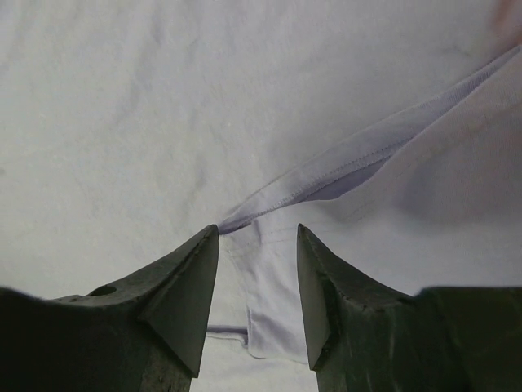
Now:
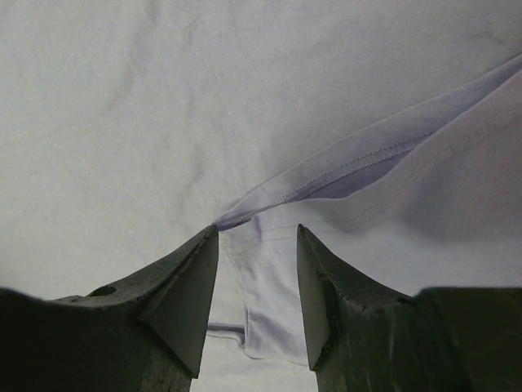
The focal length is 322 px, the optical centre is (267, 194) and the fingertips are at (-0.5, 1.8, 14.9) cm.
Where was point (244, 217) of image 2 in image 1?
[244, 221]
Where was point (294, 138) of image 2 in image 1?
[289, 146]
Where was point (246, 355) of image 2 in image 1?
[250, 355]
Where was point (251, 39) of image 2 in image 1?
[247, 57]
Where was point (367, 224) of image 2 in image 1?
[359, 222]
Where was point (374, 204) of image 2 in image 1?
[364, 204]
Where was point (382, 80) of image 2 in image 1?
[367, 91]
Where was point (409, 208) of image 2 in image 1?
[396, 206]
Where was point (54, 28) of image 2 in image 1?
[65, 52]
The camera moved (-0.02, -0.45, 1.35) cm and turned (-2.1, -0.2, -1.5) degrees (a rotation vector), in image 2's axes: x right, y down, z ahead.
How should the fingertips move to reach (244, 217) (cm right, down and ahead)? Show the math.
In image 1: (244, 221)
Lens distortion: small
Without the rotation = (244, 221) rotated by (2.1, 0.2, 1.5) degrees = (245, 209)
Parallax in y = 209 - 217 = -8 px, too small to triangulate
Estimated depth ≈ 19.8 cm
Right of the camera = (x - centre x) · depth / focal length = (244 - 267) · 19.8 / 322 = -1.4 cm
Down from the camera = (y - centre y) · depth / focal length = (217 - 194) · 19.8 / 322 = 1.4 cm
Offset = (right, down, depth) - fingertips = (-1.4, 1.4, 19.8) - (-0.5, 1.8, 14.9) = (-0.9, -0.4, 4.9) cm
Would the fingertips close on that exact spot? no
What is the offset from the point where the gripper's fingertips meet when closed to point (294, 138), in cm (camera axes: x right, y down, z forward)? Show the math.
In image 1: (289, 146)
Lens distortion: small
Without the rotation = (289, 146) rotated by (2.1, 0.2, 1.5) degrees = (292, 134)
Parallax in y = 134 - 138 = -4 px, too small to triangulate
Estimated depth ≈ 17.3 cm
Right of the camera = (x - centre x) · depth / focal length = (294 - 267) · 17.3 / 322 = 1.5 cm
Down from the camera = (y - centre y) · depth / focal length = (138 - 194) · 17.3 / 322 = -3.0 cm
Offset = (right, down, depth) - fingertips = (1.5, -3.0, 17.3) - (-0.5, 1.8, 14.9) = (2.0, -4.8, 2.4) cm
Would the fingertips close on that exact spot? no
